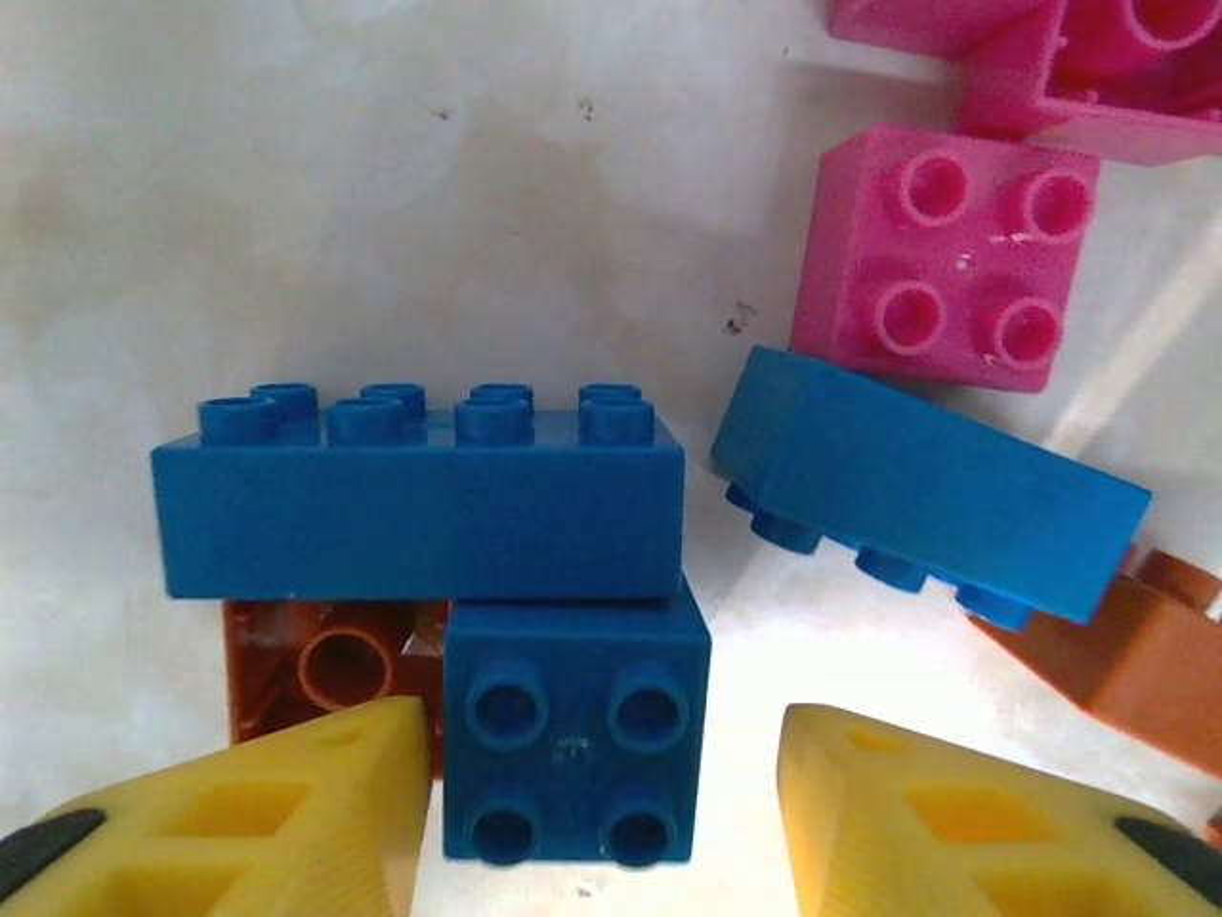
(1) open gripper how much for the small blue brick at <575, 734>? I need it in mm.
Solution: I'd estimate 30 mm.
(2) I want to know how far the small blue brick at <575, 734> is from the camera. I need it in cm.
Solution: Looks like 8.8 cm.
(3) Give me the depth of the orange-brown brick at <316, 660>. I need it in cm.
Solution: I'd say 10.4 cm.
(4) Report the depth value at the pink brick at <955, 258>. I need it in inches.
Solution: It's 3.9 in away.
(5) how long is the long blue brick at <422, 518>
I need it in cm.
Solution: I'd say 6.2 cm.
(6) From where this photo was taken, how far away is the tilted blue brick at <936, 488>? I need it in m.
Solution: Around 0.092 m.
